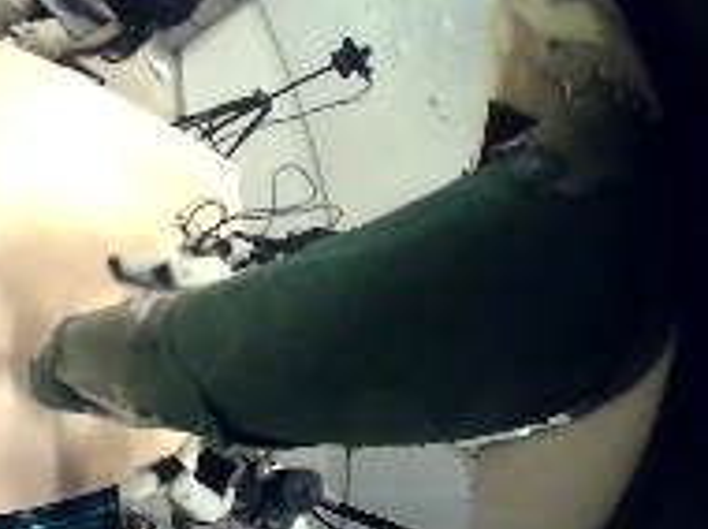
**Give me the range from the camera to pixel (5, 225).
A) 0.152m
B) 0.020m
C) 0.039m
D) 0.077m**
A

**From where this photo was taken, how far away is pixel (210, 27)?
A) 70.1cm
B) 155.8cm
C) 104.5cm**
B

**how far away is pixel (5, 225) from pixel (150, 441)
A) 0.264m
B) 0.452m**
B

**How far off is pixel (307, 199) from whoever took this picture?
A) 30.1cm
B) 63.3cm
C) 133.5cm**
C

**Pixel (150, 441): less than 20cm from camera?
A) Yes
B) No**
B

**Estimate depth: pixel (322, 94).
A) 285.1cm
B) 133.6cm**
B

